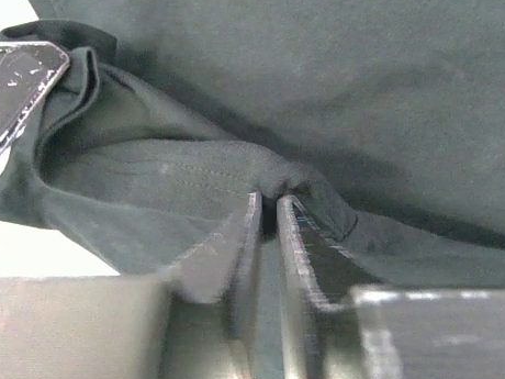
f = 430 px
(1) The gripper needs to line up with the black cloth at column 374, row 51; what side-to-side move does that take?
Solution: right: 4.4 centimetres
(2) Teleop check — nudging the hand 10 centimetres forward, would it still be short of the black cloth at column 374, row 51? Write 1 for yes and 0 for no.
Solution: 0
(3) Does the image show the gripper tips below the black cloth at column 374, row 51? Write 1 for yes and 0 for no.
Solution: 1
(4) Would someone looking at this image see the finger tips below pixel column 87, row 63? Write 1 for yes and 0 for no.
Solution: 1
